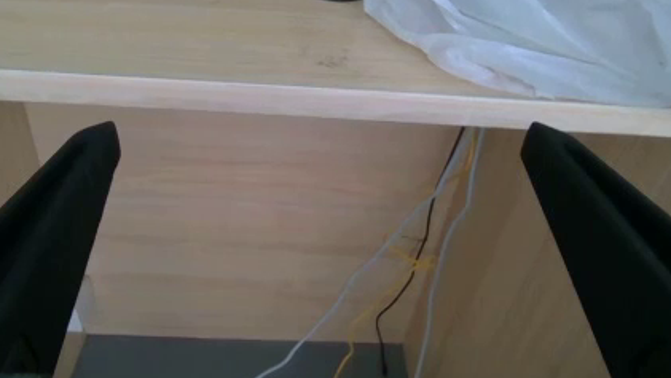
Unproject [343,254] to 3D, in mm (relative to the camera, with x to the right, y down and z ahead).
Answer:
(10, 124, 991)

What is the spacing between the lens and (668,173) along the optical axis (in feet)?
1.546

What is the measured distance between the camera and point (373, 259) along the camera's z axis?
99.3cm

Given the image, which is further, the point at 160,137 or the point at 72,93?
the point at 160,137

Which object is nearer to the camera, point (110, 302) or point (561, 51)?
point (561, 51)

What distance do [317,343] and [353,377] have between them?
99 mm

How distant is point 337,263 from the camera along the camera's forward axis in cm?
100.6

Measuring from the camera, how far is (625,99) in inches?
10.67

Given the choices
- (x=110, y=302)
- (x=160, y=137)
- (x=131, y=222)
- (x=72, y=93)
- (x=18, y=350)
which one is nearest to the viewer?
(x=18, y=350)

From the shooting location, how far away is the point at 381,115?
271mm

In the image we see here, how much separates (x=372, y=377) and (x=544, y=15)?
0.978 metres

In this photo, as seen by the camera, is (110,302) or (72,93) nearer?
(72,93)

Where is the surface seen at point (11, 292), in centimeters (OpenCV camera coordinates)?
(-4.9, 1.6, 7.4)

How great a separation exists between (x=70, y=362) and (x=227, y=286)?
0.360 metres

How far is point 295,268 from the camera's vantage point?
1010mm

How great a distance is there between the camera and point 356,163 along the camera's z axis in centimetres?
85.1

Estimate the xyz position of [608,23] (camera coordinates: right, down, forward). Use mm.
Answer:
(121, -74, 238)

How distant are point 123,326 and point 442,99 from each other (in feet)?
3.394

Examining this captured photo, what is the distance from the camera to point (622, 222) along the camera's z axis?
101 millimetres

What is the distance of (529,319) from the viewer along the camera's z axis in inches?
27.02

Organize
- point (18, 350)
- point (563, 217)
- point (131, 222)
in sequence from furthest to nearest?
1. point (131, 222)
2. point (563, 217)
3. point (18, 350)

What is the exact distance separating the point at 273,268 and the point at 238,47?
2.471 feet

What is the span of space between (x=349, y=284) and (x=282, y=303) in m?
0.151
